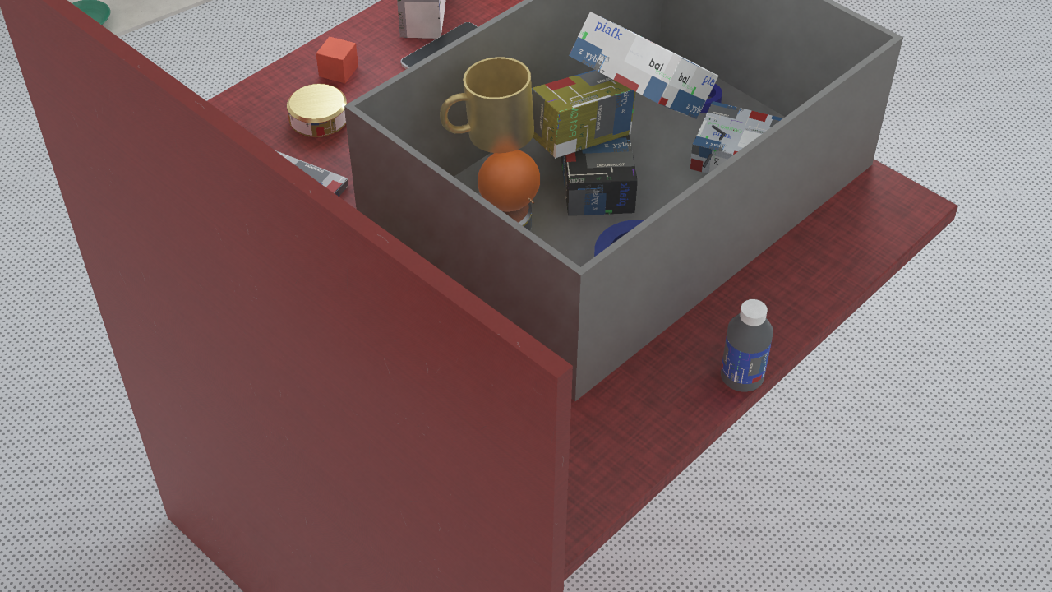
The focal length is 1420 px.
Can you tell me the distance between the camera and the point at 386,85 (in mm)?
1758

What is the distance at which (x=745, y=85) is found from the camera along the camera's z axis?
2.078 metres

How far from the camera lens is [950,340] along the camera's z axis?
286.7 centimetres

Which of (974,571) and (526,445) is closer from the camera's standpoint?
(526,445)

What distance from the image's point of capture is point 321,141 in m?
2.019

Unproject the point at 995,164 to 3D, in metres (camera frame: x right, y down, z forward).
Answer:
(1.068, -0.300, 3.226)

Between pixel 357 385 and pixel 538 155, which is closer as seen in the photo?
pixel 357 385

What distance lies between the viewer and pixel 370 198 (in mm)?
1814

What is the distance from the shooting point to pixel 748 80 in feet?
6.789

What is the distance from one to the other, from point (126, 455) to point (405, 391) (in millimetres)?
1331

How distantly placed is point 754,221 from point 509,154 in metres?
0.323

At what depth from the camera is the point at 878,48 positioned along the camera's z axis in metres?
1.810

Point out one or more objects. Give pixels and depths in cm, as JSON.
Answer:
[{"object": "box", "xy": [581, 112], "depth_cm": 184.8}]

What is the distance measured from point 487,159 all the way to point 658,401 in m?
0.389

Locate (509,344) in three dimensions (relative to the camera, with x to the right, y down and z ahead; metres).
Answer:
(-0.015, 0.044, 1.288)

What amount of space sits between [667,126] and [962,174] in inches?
55.20

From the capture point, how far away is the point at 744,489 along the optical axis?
2621 mm

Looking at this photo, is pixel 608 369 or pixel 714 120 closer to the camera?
pixel 608 369
